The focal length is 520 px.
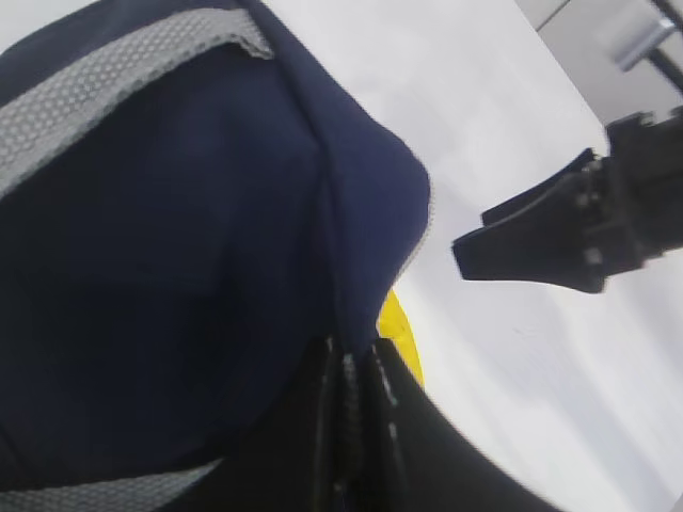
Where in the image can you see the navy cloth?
(161, 245)

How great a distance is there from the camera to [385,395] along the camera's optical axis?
90 mm

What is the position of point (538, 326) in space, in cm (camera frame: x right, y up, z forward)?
(18.2, -8.2, 48.8)

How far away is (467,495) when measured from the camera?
63 millimetres

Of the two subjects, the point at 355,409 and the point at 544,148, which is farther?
the point at 544,148

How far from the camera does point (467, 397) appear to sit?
41.5 centimetres

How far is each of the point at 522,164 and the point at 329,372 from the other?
53.8 centimetres

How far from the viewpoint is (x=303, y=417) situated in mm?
83

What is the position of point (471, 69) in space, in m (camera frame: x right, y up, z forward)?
(0.151, 0.196, 0.614)

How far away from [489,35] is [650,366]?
0.43 m

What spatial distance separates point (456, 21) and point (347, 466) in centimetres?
63.8

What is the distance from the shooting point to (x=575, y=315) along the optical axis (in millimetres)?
520

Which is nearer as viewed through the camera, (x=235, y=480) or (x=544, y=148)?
(x=235, y=480)

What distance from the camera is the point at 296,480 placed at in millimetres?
66

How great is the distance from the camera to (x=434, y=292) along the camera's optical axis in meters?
0.44

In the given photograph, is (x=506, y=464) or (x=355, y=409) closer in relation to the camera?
(x=355, y=409)

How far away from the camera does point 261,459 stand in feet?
0.24

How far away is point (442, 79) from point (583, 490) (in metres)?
0.42
